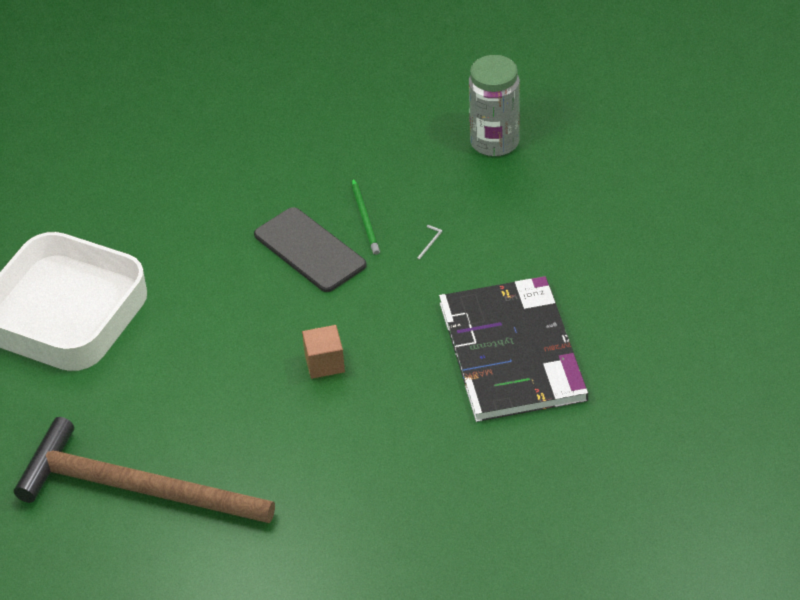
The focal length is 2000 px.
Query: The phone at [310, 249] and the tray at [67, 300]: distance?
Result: Roughly 0.31 m.
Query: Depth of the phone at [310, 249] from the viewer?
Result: Looks like 2.55 m.
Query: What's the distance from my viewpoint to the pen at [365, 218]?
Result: Somewhere near 2.59 m.
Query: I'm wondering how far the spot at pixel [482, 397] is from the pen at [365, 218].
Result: Estimated: 0.35 m.
